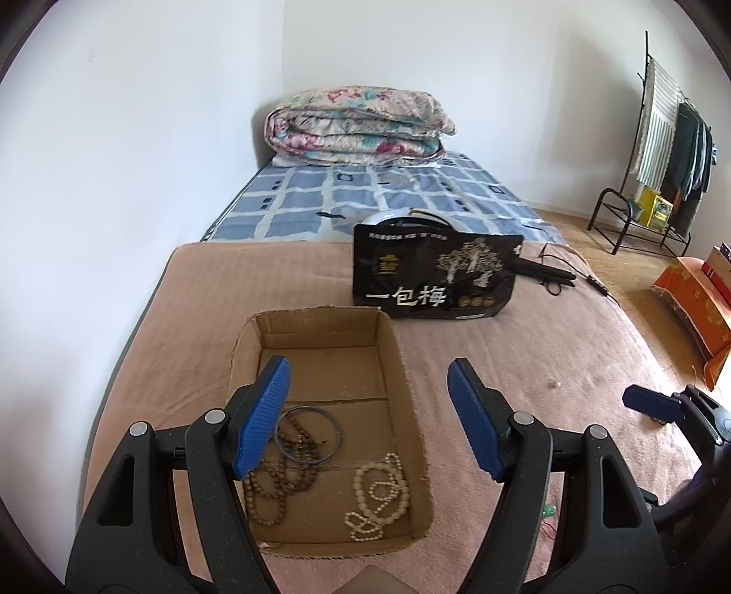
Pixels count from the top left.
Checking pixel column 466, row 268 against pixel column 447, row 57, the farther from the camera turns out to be pixel column 447, row 57.
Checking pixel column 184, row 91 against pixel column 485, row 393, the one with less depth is pixel column 485, row 393.
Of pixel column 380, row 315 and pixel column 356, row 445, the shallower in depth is pixel column 356, row 445.
